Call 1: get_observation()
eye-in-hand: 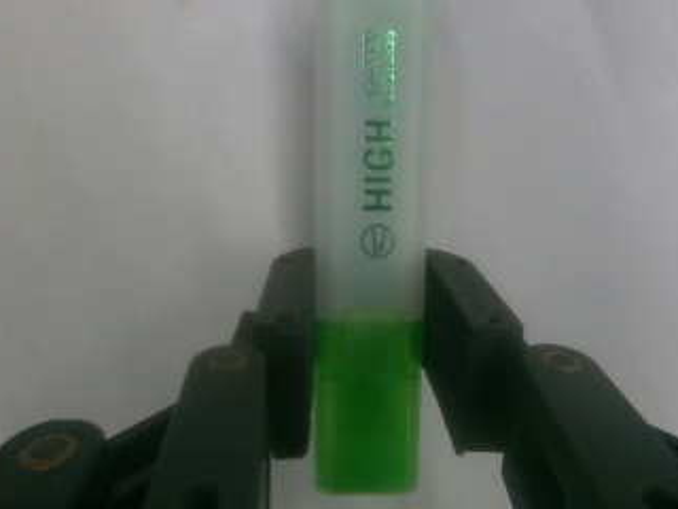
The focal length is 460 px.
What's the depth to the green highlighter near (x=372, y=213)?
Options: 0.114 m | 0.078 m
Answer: 0.078 m
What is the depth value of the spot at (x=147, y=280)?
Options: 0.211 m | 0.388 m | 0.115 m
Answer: 0.115 m
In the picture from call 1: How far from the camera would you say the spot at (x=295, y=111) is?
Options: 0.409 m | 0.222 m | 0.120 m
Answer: 0.120 m
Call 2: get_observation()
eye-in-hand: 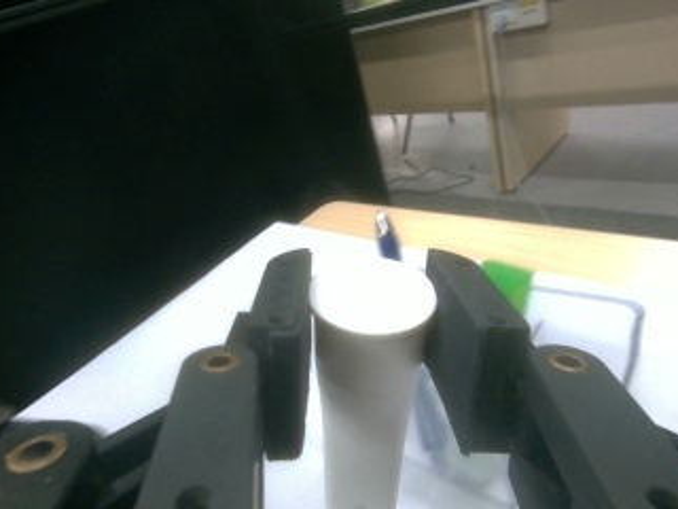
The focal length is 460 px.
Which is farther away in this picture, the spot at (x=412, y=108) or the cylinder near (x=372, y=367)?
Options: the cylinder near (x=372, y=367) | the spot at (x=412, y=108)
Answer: the spot at (x=412, y=108)
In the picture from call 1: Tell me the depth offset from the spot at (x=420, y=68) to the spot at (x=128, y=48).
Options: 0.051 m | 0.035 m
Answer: 0.035 m
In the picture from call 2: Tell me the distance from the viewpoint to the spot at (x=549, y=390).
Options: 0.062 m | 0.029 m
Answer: 0.062 m
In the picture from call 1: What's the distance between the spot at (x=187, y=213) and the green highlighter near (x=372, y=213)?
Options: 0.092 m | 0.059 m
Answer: 0.059 m
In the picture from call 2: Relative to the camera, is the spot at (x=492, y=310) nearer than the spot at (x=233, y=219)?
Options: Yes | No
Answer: Yes
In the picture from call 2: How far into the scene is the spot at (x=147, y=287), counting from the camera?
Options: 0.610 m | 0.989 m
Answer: 0.989 m
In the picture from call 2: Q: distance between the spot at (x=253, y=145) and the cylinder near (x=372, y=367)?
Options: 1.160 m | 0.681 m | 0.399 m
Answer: 1.160 m
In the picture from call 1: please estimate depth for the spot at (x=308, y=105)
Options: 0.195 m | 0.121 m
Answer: 0.121 m
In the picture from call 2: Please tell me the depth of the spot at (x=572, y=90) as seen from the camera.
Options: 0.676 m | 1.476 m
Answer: 1.476 m
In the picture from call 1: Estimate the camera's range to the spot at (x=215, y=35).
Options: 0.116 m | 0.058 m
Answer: 0.116 m
